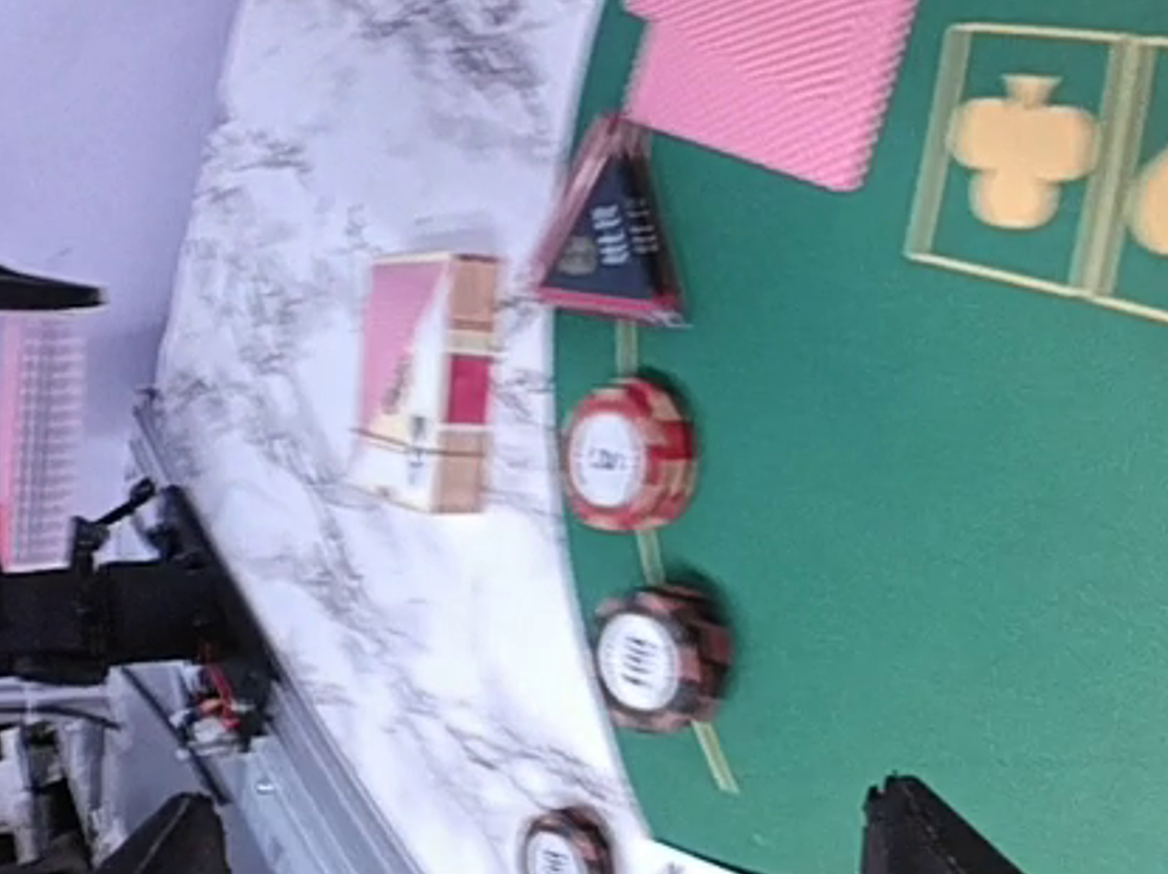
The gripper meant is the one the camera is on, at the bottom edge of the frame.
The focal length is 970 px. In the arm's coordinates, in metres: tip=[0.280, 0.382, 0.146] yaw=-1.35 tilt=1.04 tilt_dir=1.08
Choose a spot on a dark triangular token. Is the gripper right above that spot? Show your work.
Dark triangular token: pixel (602, 260)
Spot straight below the gripper: (1053, 657)
Offset right in the image ≈ -0.129 m
Offset up in the image ≈ 0.105 m
Image right, in the arm's axes = (cos(yaw), sin(yaw)) = (cos(-1.35), sin(-1.35)) = (0.219, -0.976)
Image up, in the arm's axes = (-sin(yaw), cos(yaw)) = (0.976, 0.219)
Move = offset right * image right + offset up * image up = -0.129 * (0.219, -0.976) + 0.105 * (0.976, 0.219) = (0.074, 0.149) m
Target = tip + move = (0.280, 0.382) + (0.074, 0.149) = (0.354, 0.531) m
Distance to move = sqrt(0.074^2 + 0.149^2) = 0.166 m
Lined up (within 0.02 m)? 0.166 >= 0.02, so no
